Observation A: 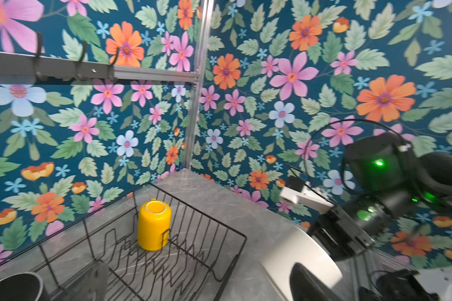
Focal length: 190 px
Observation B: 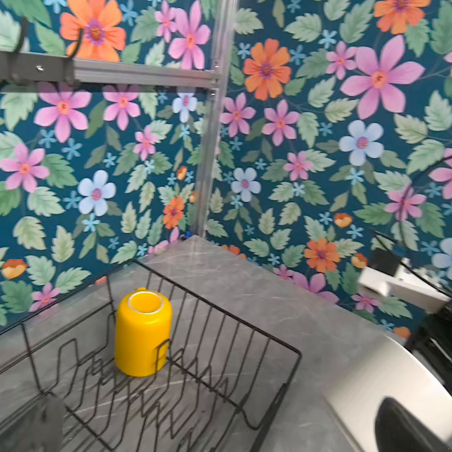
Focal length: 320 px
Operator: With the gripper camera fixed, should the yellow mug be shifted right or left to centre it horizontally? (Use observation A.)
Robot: Right.
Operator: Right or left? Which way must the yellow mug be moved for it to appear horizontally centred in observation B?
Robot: Right.
